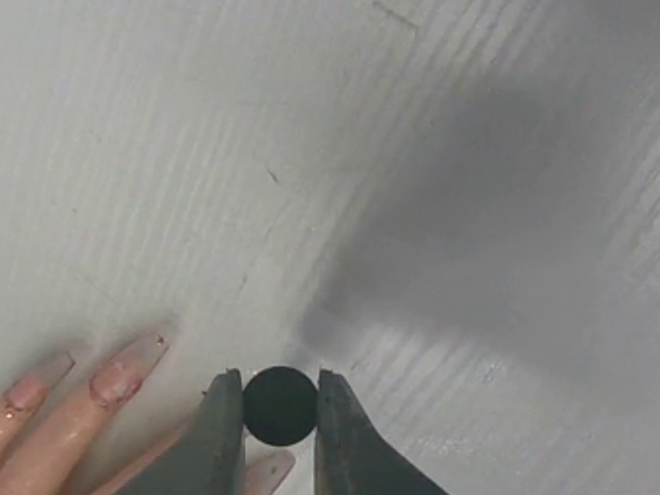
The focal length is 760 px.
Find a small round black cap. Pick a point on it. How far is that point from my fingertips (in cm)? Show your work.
Where the fingertips would meet: at (283, 392), depth ~ 14.9 cm
Small round black cap: at (281, 398), depth ~ 14.0 cm
Forward = object depth - fingertip depth = 14.0 - 14.9 = -0.9 cm
Right of the fingertips ~ 0.0 cm
Down from the fingertips ~ 0.0 cm
Distance = sqrt(forward**2 + right**2 + down**2) = sqrt((-0.9)**2 + 0.0**2 + 0.0**2) = 0.9 cm
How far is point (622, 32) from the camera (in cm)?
14.1
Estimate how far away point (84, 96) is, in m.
0.181
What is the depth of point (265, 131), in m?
0.170
